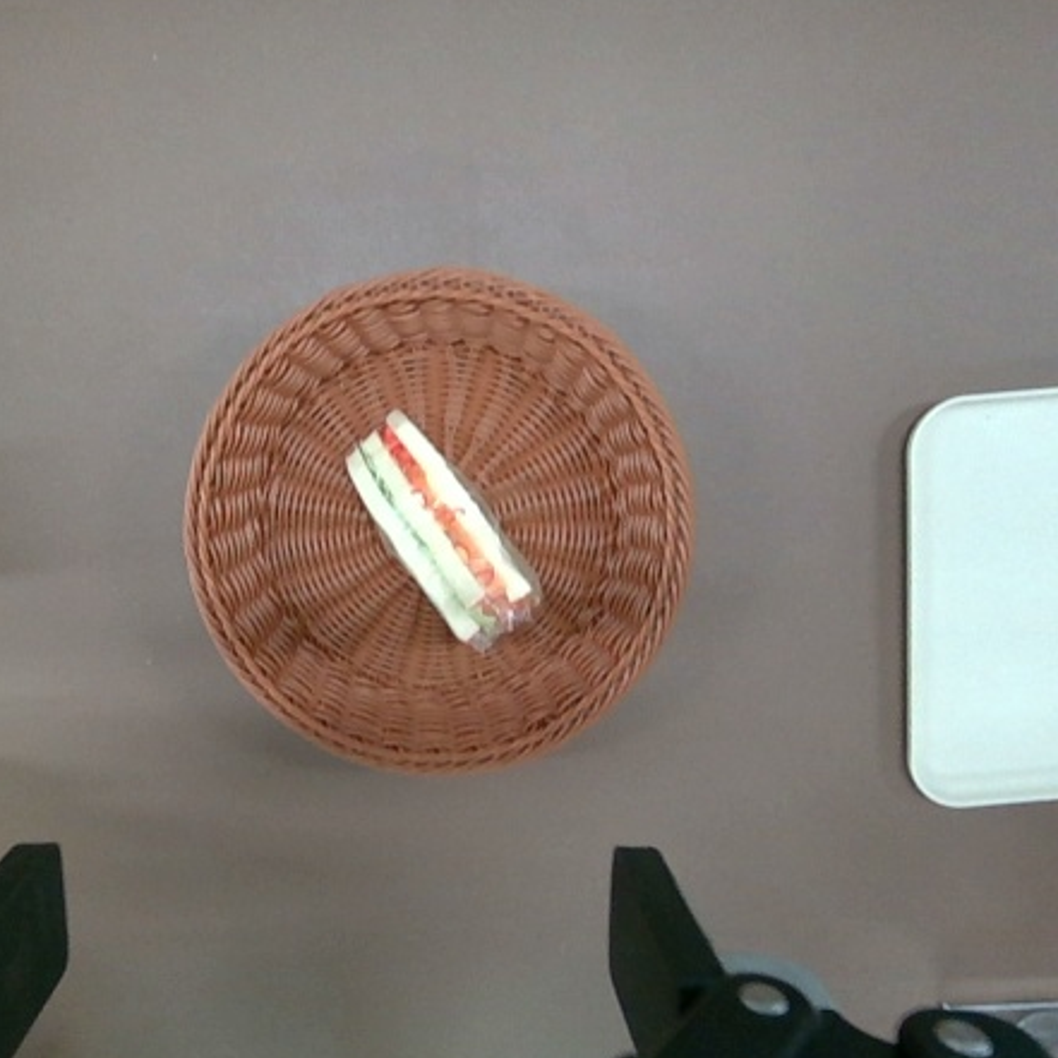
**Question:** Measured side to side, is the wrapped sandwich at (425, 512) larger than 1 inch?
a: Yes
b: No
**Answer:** a

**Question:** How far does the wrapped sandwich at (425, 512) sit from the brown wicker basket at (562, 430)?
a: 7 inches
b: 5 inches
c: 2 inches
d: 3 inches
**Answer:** b

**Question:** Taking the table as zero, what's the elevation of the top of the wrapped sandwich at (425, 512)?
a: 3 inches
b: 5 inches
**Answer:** b

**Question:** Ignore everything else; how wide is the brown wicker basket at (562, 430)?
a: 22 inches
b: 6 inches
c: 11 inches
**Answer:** c

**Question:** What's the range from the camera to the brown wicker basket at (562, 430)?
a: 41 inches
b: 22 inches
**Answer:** b

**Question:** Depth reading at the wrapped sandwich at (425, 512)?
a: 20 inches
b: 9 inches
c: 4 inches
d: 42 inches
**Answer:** a

